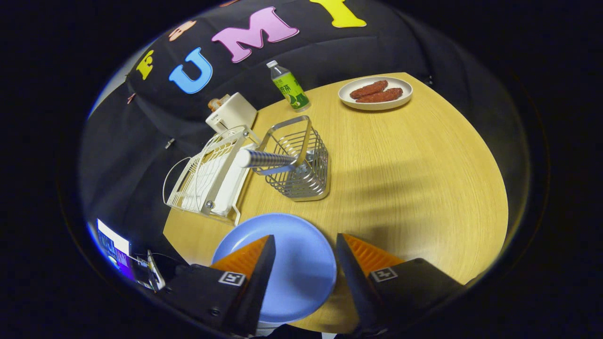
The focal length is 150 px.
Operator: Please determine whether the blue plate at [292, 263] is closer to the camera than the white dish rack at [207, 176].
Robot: yep
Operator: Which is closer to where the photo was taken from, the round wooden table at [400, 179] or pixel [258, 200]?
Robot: round wooden table at [400, 179]
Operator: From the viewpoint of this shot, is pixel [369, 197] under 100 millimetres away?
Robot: nope
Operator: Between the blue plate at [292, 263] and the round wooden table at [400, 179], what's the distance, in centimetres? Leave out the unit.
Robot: 19.8
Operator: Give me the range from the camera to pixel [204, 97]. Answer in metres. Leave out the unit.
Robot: 0.601
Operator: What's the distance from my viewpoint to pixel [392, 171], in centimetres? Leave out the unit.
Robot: 19.9
